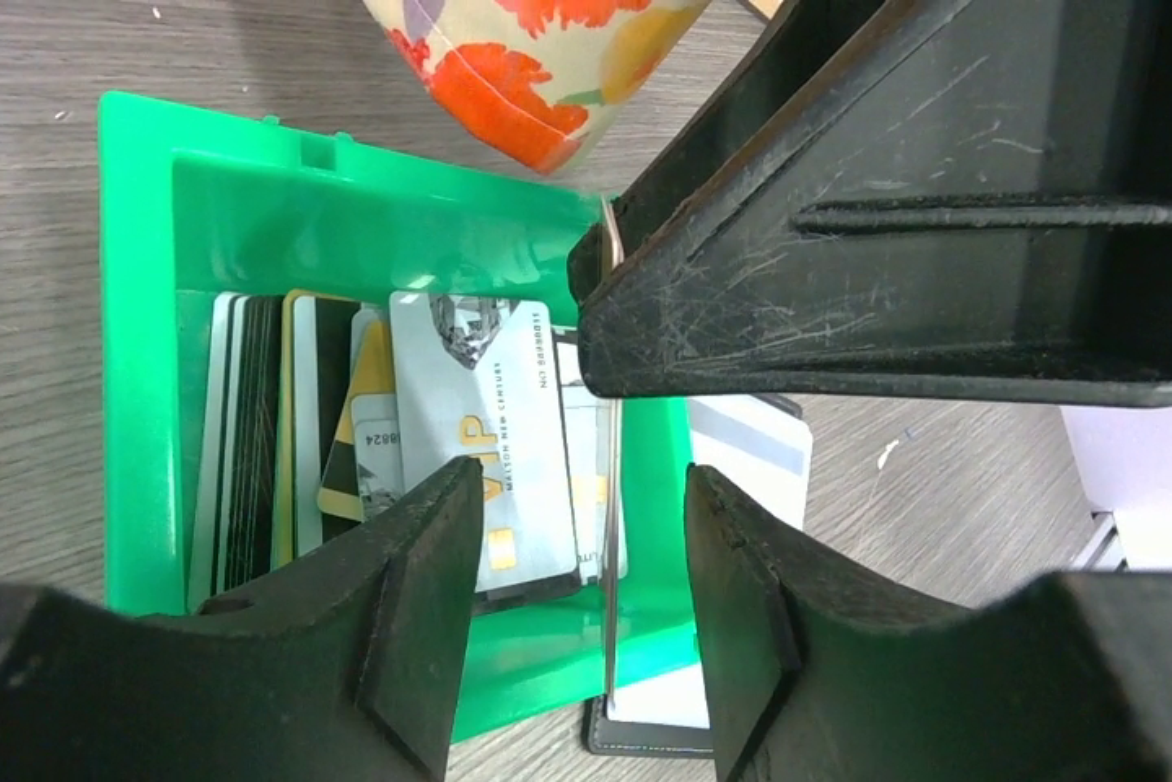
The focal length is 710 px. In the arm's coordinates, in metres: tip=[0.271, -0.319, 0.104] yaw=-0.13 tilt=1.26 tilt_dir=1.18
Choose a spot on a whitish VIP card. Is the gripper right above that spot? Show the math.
Whitish VIP card: at (474, 342)
Going straight down, the gripper lands at: (404, 518)
Gap right in the image ≈ 0.005 m
Gap up in the image ≈ 0.049 m
Image right, in the arm's axes = (cos(yaw), sin(yaw)) = (cos(-0.13), sin(-0.13)) = (0.992, -0.130)
Image up, in the arm's axes = (-sin(yaw), cos(yaw)) = (0.130, 0.992)
Move = gap right × image right + gap up × image up = 0.005 × (0.992, -0.130) + 0.049 × (0.130, 0.992) = (0.011, 0.048) m
Target = tip + move = (0.271, -0.319) + (0.011, 0.048) = (0.282, -0.271) m
Distance to move = √(0.011² + 0.048²) = 0.049 m
Lined up (within 0.02 m)? 0.049 ≥ 0.02, so no
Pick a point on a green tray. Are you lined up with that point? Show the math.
Green tray: at (254, 207)
Going straight down, the gripper lands at: (404, 518)
Gap right in the image ≈ -0.065 m
Gap up in the image ≈ 0.051 m
Image right, in the arm's axes = (cos(yaw), sin(yaw)) = (cos(-0.13), sin(-0.13)) = (0.992, -0.130)
Image up, in the arm's axes = (-sin(yaw), cos(yaw)) = (0.130, 0.992)
Move = gap right × image right + gap up × image up = -0.065 × (0.992, -0.130) + 0.051 × (0.130, 0.992) = (-0.058, 0.059) m
Target = tip + move = (0.271, -0.319) + (-0.058, 0.059) = (0.213, -0.260) m
Distance to move = √((-0.058)² + 0.059²) = 0.083 m
Lined up (within 0.02 m)? 0.083 ≥ 0.02, so no
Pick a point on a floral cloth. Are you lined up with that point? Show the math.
Floral cloth: at (533, 65)
Going straight down, the gripper lands at: (404, 518)
Gap right in the image ≈ -0.027 m, ignoring height (the point only appears right of the landing spot because of the viewpoint)
Gap up in the image ≈ 0.077 m
Image right, in the arm's axes = (cos(yaw), sin(yaw)) = (cos(-0.13), sin(-0.13)) = (0.992, -0.130)
Image up, in the arm's axes = (-sin(yaw), cos(yaw)) = (0.130, 0.992)
Move = gap right × image right + gap up × image up = -0.027 × (0.992, -0.130) + 0.077 × (0.130, 0.992) = (-0.017, 0.080) m
Target = tip + move = (0.271, -0.319) + (-0.017, 0.080) = (0.254, -0.239) m
Distance to move = √((-0.017)² + 0.080²) = 0.082 m
Lined up (within 0.02 m)? 0.082 ≥ 0.02, so no
